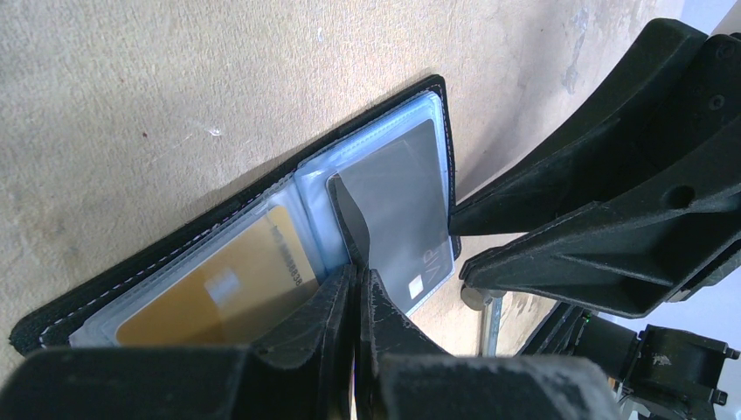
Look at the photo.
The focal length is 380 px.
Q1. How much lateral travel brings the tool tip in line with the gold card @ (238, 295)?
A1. My estimate is 3.3 centimetres left.

